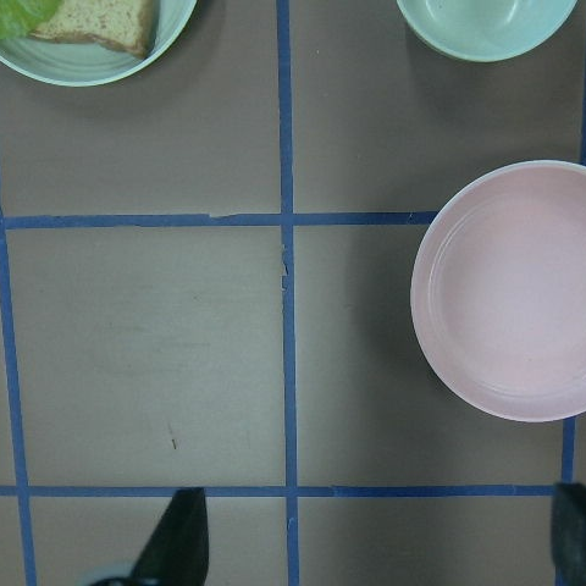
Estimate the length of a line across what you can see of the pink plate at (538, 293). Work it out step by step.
Physical span: about 20.8 cm
Opposite edges: (539, 161), (539, 420)
Apparent span = 420 - 161 = 259 px
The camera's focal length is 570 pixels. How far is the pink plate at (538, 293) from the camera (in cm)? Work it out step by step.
Distance = focal length * physical span / apparent span = 570 * 20.8 / 259 = 45.8 cm
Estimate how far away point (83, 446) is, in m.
0.502
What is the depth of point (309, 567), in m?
0.512
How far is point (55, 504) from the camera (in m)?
0.511
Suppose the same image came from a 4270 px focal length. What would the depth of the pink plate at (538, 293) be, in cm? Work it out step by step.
Distance = focal length * physical span / apparent span = 4270 * 20.8 / 259 = 342.9 cm
